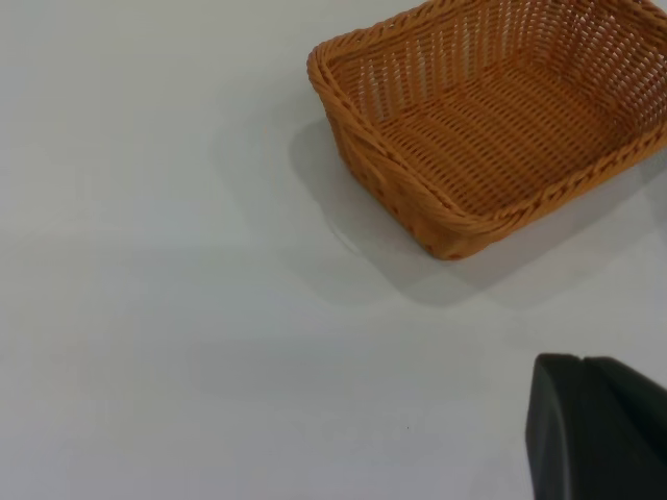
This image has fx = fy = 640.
Comparing the spot at 476,104 and the spot at 613,464, the smaller distance from the camera belongs to the spot at 613,464.
Ranking the spot at 624,266 and the spot at 338,366 by depth, the farther comes out as the spot at 624,266.
Of the spot at 636,31 and the spot at 136,459, the camera is closer to the spot at 136,459.
The distance from the camera to the spot at 610,182 is 52.6 cm.
The direct distance between the spot at 136,459 and the spot at 476,104 works out to 38.8 cm.
